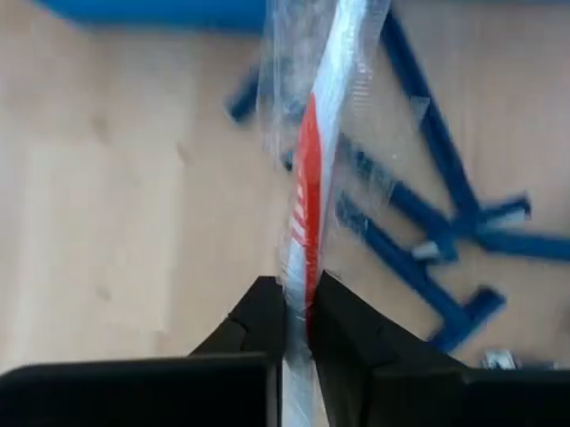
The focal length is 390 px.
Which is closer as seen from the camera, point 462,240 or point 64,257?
point 462,240

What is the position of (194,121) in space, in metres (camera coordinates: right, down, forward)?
(-0.049, -0.049, 0.204)

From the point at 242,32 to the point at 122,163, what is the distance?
96mm

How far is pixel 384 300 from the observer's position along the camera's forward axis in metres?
0.181

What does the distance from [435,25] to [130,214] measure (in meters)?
0.183

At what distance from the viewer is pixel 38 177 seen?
0.693 ft

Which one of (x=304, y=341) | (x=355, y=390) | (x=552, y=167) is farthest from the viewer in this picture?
(x=552, y=167)

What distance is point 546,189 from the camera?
0.587 ft

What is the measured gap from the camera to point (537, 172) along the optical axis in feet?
0.591

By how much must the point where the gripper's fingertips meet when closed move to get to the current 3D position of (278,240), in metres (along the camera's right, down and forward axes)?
(-0.007, -0.007, 0.081)

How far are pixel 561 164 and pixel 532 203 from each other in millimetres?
21

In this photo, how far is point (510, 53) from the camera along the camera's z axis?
0.188 m

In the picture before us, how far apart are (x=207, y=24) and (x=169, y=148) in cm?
6.9

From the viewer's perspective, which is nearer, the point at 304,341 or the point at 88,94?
the point at 304,341

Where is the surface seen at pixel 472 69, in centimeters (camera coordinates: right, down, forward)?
(8.9, -6.9, 18.9)

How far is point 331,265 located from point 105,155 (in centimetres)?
13.7

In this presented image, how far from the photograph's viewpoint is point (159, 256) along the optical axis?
0.197 meters

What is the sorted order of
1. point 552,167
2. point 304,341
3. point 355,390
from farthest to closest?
point 552,167 → point 304,341 → point 355,390

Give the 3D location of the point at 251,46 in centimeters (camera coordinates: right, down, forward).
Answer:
(-1.8, -8.9, 20.5)

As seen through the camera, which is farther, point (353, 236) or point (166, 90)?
point (166, 90)

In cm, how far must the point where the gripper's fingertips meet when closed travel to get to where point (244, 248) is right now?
8.6

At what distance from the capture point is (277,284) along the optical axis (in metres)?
0.094

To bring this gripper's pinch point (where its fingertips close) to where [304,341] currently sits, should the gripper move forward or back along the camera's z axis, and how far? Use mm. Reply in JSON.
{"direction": "back", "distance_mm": 22}

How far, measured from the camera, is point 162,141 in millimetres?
205

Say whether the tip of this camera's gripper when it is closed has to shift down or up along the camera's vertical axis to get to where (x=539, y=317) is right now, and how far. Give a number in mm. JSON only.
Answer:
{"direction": "down", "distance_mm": 25}

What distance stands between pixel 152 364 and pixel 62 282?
0.654 ft

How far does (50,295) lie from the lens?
20.1 cm
